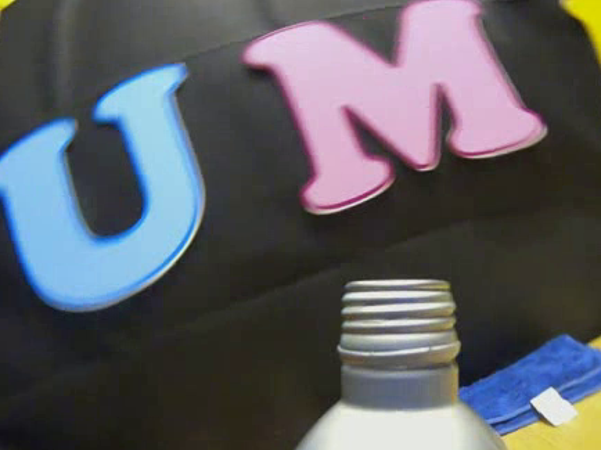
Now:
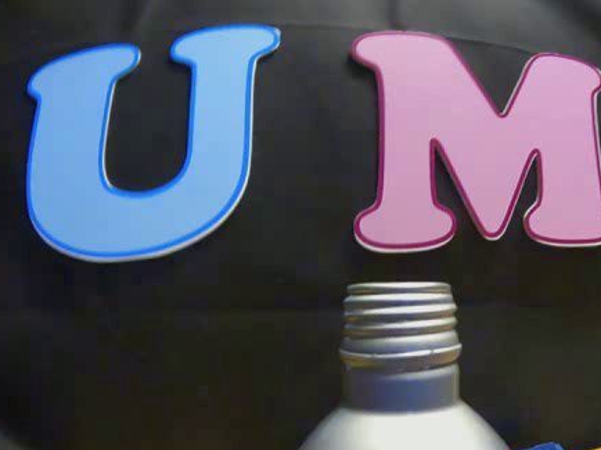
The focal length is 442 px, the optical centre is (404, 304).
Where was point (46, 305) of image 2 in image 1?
[79, 356]
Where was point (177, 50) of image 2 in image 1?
[100, 111]
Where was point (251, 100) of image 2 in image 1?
[181, 129]
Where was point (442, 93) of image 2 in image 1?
[337, 66]
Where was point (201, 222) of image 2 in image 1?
[178, 241]
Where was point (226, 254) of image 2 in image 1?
[208, 259]
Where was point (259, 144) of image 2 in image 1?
[200, 161]
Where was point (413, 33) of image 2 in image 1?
[294, 26]
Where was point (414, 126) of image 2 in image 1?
[323, 101]
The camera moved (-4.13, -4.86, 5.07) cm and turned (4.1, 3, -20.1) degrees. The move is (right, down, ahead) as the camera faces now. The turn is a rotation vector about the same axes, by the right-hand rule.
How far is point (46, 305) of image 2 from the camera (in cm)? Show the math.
Same point in image 1: (79, 356)
Lens distortion: too large to triangulate
Depth ~ 40.1 cm
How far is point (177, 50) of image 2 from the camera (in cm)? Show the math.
Same point in image 1: (100, 111)
Lens distortion: too large to triangulate
Depth ~ 39.8 cm
